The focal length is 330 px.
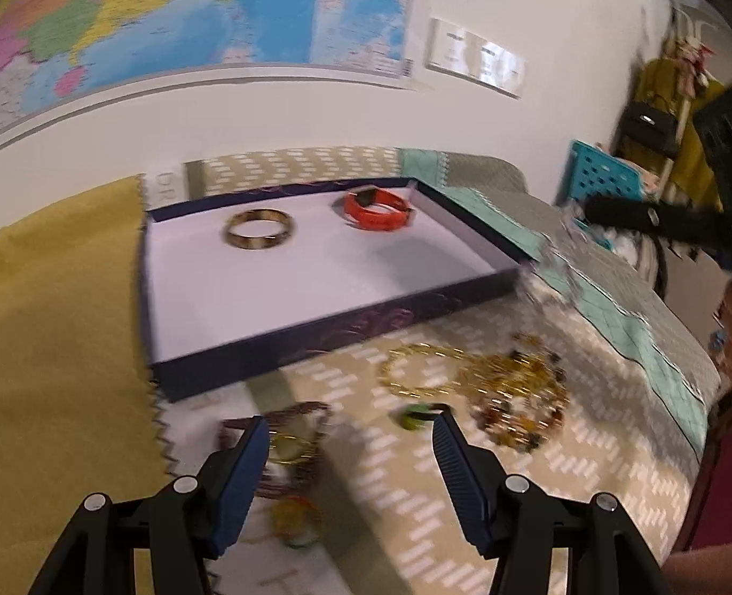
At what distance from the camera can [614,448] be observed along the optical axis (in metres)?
0.16

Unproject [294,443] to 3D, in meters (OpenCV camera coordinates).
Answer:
(-0.033, 0.068, 0.140)

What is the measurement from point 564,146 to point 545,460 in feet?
2.80

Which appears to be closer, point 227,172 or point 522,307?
point 522,307

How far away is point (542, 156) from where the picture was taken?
66.5 cm

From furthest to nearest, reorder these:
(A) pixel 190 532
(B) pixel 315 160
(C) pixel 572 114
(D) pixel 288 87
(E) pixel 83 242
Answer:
(C) pixel 572 114 → (B) pixel 315 160 → (D) pixel 288 87 → (E) pixel 83 242 → (A) pixel 190 532

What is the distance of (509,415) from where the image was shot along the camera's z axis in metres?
0.17

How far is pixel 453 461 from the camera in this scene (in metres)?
0.09

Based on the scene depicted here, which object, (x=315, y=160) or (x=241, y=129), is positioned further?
(x=315, y=160)

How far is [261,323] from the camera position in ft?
0.64

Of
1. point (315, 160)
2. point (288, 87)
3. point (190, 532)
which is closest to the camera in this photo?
point (190, 532)

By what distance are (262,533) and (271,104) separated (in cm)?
40.4

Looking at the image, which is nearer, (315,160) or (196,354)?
(196,354)

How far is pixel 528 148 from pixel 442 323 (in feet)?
2.05

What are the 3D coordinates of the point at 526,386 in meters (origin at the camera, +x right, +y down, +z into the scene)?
(0.101, 0.052, 0.181)

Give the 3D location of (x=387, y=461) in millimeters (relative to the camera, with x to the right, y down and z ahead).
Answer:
(11, 77, 140)

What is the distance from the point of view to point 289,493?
12.0 cm

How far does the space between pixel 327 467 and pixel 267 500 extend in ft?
0.10

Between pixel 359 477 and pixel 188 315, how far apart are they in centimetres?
14.4

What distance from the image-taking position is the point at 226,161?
0.32 meters

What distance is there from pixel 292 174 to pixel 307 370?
28.3 cm

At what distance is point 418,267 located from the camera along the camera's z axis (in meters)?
0.27

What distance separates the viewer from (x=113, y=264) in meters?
0.22
